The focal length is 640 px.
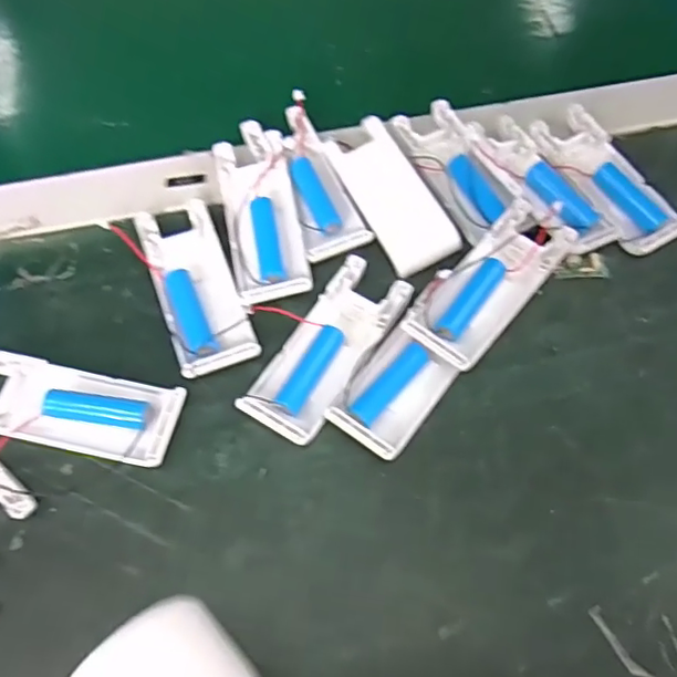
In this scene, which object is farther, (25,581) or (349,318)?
(349,318)

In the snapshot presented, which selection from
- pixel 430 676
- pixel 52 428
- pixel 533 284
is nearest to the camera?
pixel 430 676

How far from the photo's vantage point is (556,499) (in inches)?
11.73

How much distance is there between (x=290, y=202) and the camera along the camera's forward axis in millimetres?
368

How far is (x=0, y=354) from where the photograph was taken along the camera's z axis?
323 millimetres

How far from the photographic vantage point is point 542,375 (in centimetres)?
33.1

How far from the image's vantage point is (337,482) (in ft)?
0.989

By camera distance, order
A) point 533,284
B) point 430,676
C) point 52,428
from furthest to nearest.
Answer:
point 533,284 > point 52,428 > point 430,676

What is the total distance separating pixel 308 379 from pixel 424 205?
0.127 metres

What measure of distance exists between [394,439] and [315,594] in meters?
0.079

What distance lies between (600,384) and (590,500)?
64mm

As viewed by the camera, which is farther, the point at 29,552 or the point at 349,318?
the point at 349,318

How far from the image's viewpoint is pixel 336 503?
29.7cm

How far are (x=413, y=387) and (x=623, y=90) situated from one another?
0.843ft

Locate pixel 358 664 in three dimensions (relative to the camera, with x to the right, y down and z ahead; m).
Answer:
(0.009, 0.138, 0.268)

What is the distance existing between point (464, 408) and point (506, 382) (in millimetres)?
28

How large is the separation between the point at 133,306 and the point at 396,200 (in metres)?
0.158

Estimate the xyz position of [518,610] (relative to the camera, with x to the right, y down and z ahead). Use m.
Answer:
(0.079, 0.119, 0.275)

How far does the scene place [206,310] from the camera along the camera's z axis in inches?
13.31

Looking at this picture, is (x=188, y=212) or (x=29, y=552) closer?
(x=29, y=552)

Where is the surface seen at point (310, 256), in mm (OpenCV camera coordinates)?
(-15, -45, 353)

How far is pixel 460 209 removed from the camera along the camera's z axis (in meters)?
0.367

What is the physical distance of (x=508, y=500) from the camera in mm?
299
